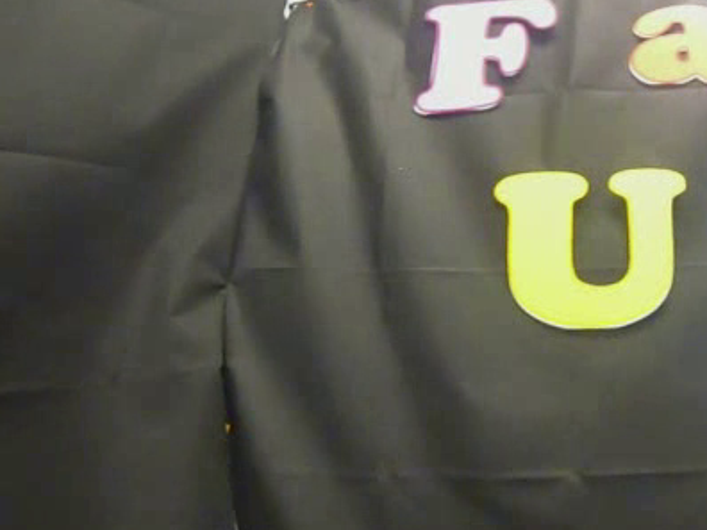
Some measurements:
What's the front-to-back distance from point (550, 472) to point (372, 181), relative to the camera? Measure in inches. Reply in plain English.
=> It's 9.2 inches deeper.
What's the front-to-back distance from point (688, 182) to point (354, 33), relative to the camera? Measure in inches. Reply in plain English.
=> It's 12.7 inches deeper.
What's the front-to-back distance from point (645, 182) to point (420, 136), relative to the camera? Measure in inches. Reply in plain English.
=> It's 6.8 inches deeper.
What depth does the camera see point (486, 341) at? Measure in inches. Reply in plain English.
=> The camera is 36.4 inches from point (486, 341).
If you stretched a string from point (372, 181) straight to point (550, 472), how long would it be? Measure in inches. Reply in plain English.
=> Estimated: 25.7 inches.
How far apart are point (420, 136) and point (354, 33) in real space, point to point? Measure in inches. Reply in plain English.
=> I get 14.0 inches.
